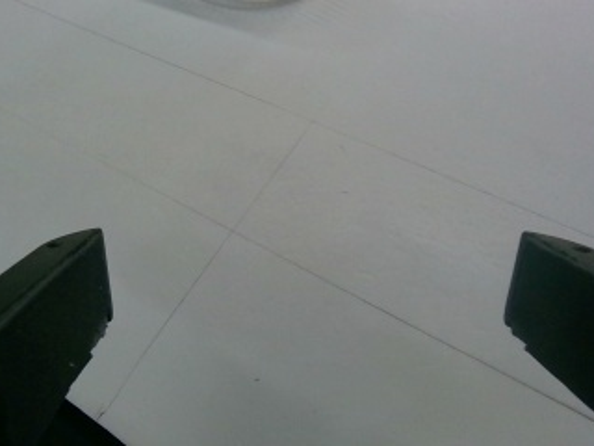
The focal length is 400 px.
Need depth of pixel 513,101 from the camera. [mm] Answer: Roughly 274 millimetres from the viewpoint.
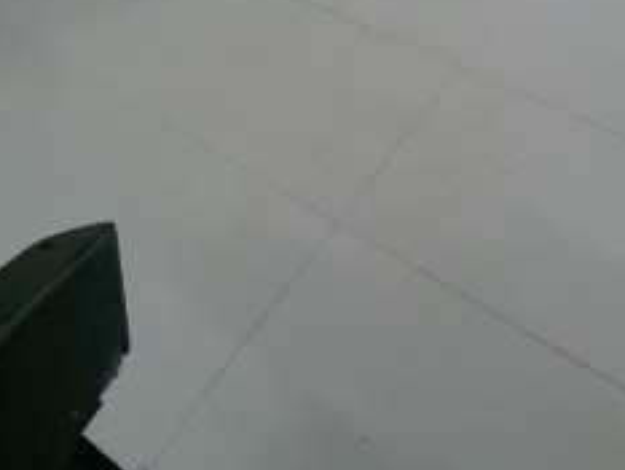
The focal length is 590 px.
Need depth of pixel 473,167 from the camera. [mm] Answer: Roughly 224 millimetres from the viewpoint.
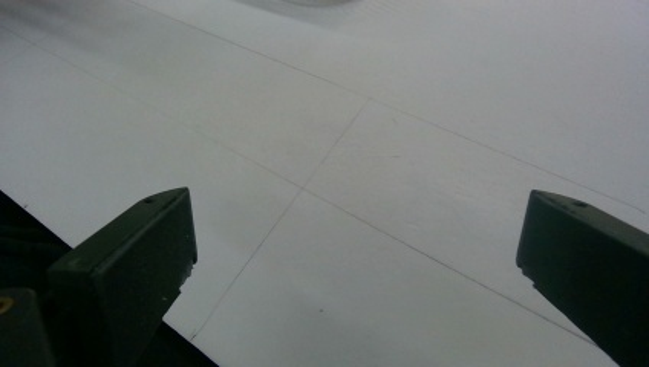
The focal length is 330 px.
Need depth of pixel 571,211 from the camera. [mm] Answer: Roughly 75 millimetres from the viewpoint.
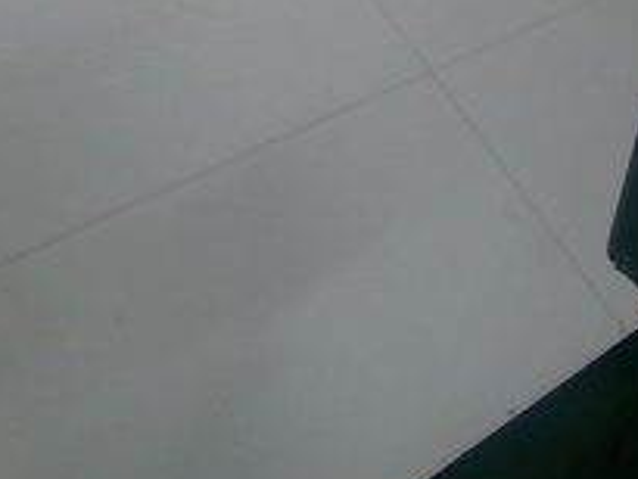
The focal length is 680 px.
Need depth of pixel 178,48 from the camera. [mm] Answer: Roughly 220 millimetres from the viewpoint.
